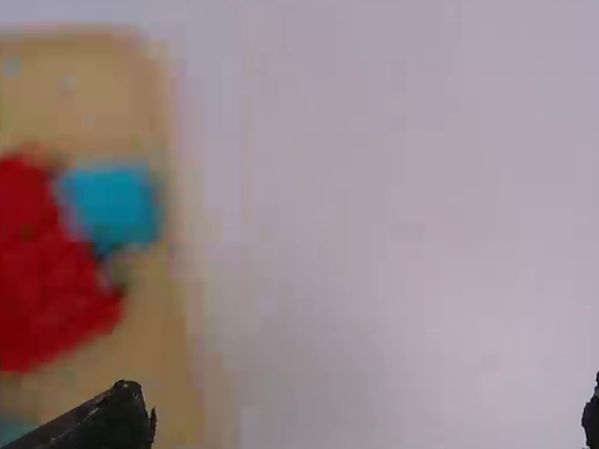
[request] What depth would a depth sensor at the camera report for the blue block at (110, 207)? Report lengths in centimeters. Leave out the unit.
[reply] 21.1
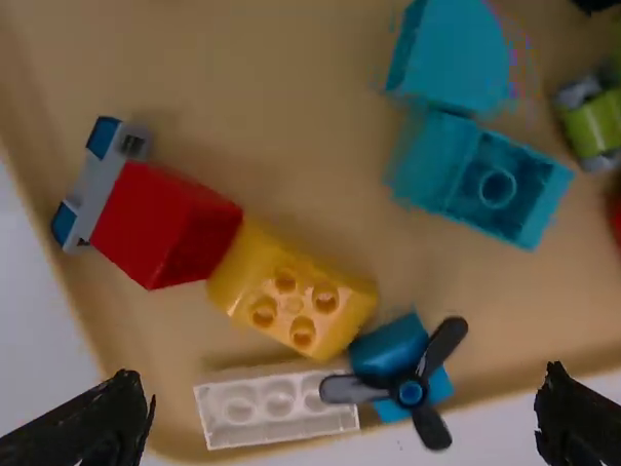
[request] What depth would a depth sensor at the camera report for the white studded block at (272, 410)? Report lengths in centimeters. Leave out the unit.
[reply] 17.0
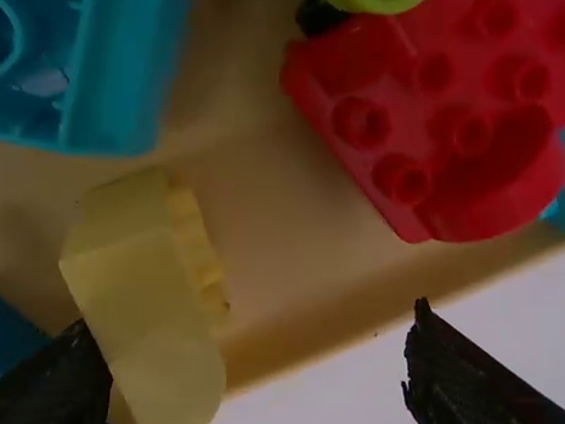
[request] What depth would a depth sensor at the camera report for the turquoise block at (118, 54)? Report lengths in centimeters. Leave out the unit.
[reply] 8.1
